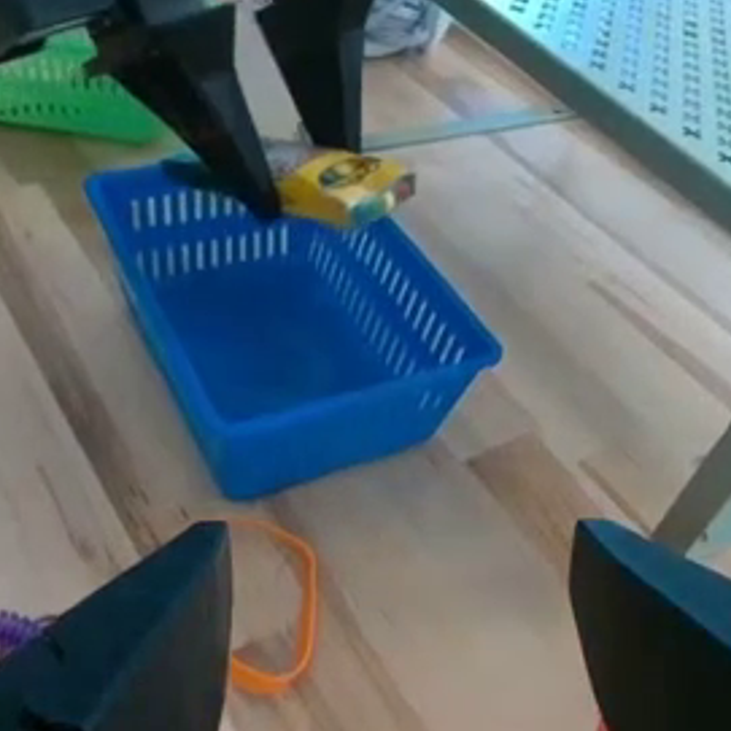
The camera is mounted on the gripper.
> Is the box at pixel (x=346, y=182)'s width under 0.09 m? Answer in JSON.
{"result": true}
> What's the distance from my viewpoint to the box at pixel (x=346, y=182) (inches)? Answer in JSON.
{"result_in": 11.6}
